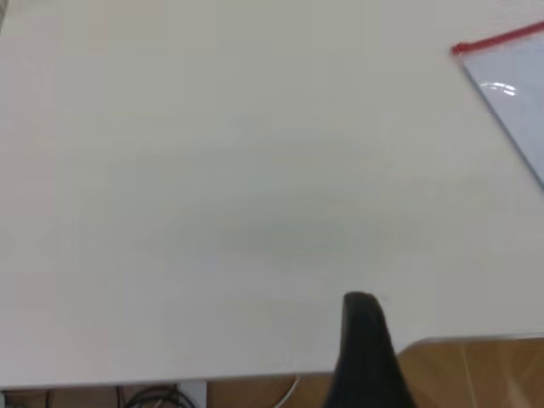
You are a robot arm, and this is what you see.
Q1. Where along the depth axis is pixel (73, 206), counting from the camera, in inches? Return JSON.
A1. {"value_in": 20.3}

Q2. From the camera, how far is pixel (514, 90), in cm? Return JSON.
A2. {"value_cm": 56.8}

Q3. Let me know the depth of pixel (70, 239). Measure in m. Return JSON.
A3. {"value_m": 0.500}

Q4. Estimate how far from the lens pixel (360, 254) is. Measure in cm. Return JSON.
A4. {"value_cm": 49.2}

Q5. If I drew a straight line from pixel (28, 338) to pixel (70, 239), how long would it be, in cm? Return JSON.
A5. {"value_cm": 9.6}

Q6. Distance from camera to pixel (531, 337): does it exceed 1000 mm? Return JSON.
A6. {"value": false}

